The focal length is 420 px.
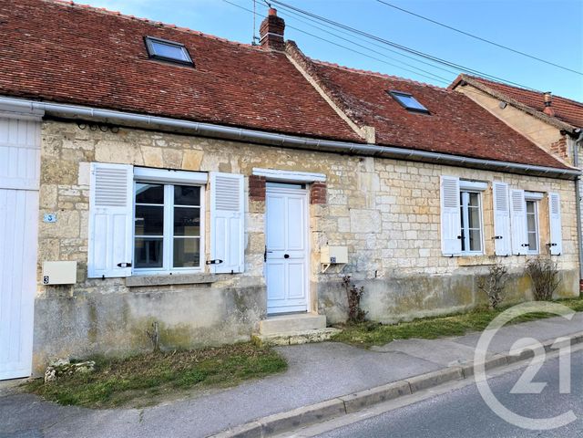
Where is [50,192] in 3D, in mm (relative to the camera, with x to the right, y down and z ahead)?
(-3083, -332, 5410)

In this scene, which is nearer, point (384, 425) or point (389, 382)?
point (384, 425)

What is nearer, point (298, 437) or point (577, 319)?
point (298, 437)

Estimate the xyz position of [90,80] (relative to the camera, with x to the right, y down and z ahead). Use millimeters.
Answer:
(-2945, -2023, 6199)

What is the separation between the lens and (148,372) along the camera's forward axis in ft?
16.9

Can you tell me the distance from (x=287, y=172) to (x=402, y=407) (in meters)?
3.99

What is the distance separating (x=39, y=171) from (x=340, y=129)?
4.83 metres

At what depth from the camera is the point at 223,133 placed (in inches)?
252

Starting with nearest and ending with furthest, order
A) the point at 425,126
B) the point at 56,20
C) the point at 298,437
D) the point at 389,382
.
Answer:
1. the point at 298,437
2. the point at 389,382
3. the point at 56,20
4. the point at 425,126

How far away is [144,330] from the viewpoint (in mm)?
5789

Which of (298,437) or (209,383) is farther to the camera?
(209,383)

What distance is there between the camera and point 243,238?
658cm

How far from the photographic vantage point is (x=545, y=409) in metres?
4.07

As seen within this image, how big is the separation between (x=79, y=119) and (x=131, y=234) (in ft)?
5.47

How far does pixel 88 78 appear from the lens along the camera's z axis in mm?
6234

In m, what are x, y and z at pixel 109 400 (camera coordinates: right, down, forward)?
(-1.89, 1.88, 4.39)

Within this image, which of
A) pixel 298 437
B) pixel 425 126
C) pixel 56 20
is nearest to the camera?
pixel 298 437

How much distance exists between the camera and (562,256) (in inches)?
411

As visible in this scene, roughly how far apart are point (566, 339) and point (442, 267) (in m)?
2.46

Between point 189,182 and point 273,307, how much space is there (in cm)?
247

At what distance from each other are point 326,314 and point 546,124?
27.9 ft

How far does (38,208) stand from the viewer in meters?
5.39

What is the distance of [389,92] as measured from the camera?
10945 mm
